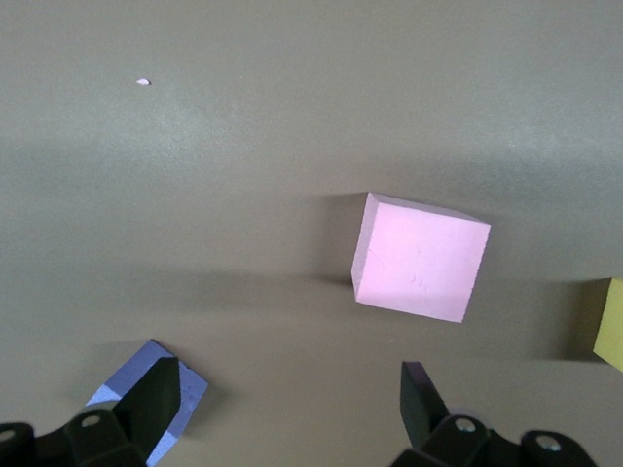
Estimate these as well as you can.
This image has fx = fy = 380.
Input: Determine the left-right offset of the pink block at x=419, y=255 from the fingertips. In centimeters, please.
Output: 6.8 cm right
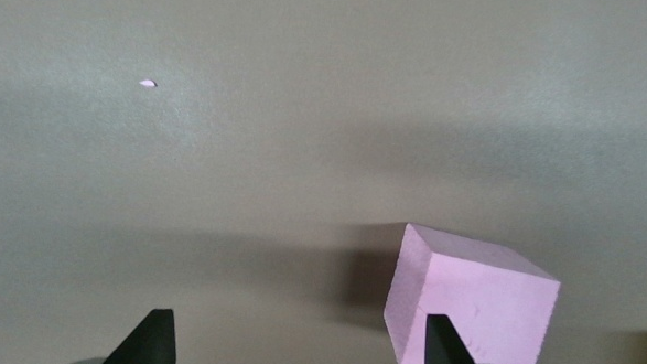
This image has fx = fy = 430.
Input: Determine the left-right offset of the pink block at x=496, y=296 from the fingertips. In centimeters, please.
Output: 8.9 cm right
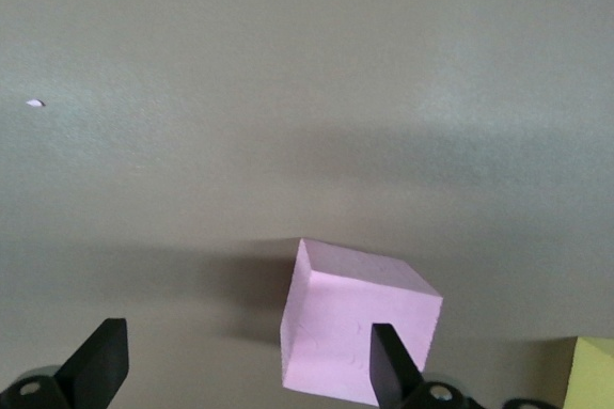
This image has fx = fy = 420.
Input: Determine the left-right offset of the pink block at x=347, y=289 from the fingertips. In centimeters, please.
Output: 4.3 cm right
